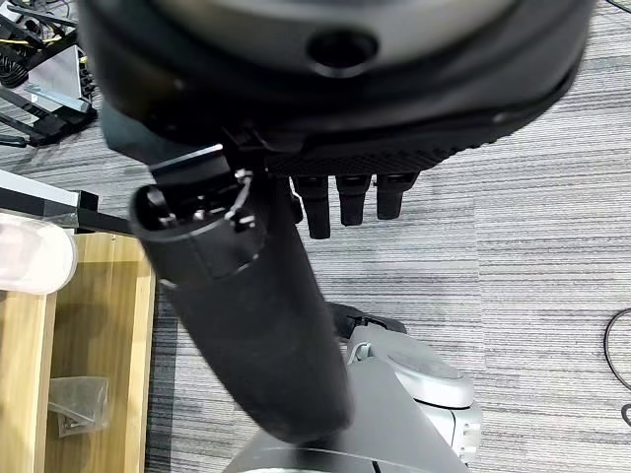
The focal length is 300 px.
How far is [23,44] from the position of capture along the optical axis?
79.5 centimetres

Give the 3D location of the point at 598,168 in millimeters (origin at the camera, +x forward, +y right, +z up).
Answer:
(515, 488, 129)

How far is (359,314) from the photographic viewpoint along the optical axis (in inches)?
21.80

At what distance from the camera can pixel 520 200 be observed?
1.760 feet

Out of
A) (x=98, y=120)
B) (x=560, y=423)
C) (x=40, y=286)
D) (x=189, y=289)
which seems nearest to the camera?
(x=189, y=289)

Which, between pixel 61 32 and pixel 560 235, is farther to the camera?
pixel 61 32

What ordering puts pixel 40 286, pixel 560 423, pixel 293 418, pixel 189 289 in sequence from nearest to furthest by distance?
1. pixel 189 289
2. pixel 293 418
3. pixel 40 286
4. pixel 560 423

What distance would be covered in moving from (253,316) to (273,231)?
0.021 m

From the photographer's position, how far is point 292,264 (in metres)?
0.077

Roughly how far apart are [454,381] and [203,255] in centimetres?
29.1

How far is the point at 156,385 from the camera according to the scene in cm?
64.2

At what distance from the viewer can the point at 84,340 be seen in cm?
57.7

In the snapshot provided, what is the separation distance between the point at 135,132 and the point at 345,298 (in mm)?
540

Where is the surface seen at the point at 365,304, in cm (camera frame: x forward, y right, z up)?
(56.7, 9.5, -11.5)

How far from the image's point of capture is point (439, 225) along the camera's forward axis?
560mm

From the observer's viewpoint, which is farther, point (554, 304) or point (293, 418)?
point (554, 304)

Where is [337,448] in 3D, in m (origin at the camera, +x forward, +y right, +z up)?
(0.108, 0.008, -0.074)

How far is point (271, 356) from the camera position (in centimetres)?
7.7

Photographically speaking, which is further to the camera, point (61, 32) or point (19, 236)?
point (61, 32)

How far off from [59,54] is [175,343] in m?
0.839

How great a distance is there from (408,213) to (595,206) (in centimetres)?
30.6

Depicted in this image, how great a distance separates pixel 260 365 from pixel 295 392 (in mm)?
17

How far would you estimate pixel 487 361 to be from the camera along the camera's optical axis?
0.516 metres
